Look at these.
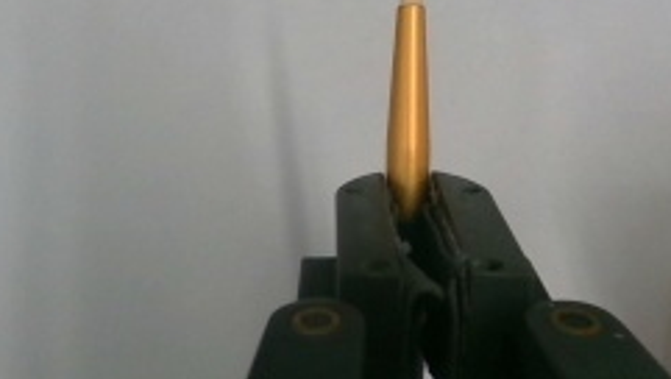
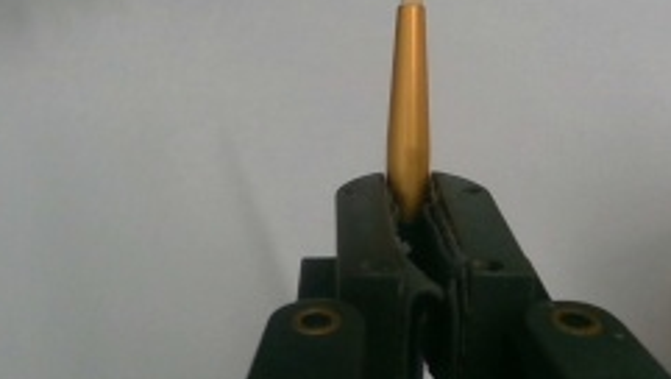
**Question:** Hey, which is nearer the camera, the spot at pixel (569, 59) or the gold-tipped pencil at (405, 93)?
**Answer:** The gold-tipped pencil at (405, 93).

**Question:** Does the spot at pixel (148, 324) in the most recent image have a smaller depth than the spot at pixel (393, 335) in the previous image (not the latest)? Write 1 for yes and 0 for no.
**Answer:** 0

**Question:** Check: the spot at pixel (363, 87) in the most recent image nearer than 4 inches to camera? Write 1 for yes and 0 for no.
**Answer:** 0

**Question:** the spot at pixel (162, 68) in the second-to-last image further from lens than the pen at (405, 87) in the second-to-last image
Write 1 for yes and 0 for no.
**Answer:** 1

